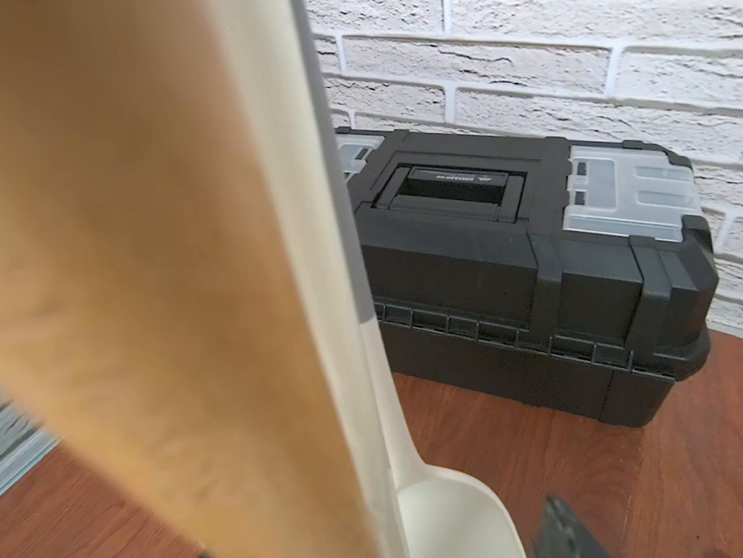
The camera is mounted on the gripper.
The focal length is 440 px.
(1) Check whether the toolbox located at [535, 247] lies right of the TCP. True or false?
Solution: True
(2) What's the remaining forward stroke to the toolbox located at [535, 247]? No need to be exact.
Solution: Roughly 23cm ahead of the tips.
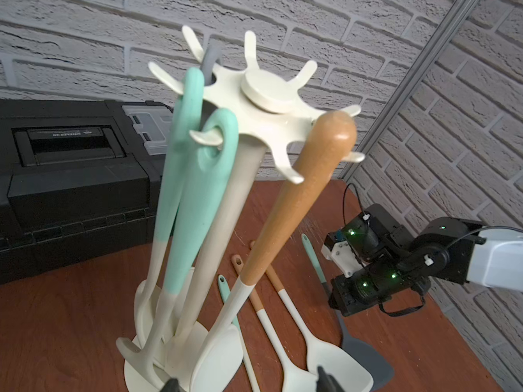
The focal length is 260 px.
(3) Check whether the teal-handled utensil located at [207, 175] lies right of the TCP. True or false?
Solution: False
(4) What's the remaining forward stroke to the teal-handled utensil located at [207, 175]? No need to be exact.
Solution: Roughly 4cm ahead of the tips.
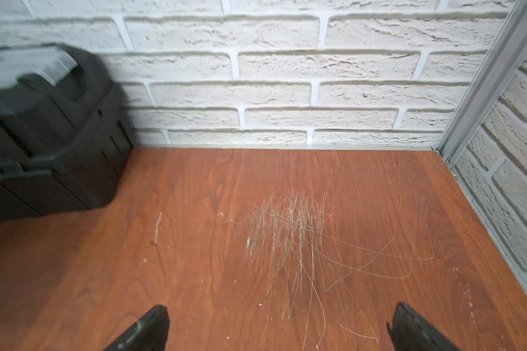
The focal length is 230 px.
(5) Check whether the black toolbox located at [51, 133] lies right of the TCP. True or false?
Solution: False
(6) What's the remaining forward stroke to the black toolbox located at [51, 133]? No need to be exact.
Solution: Roughly 21cm ahead of the tips.
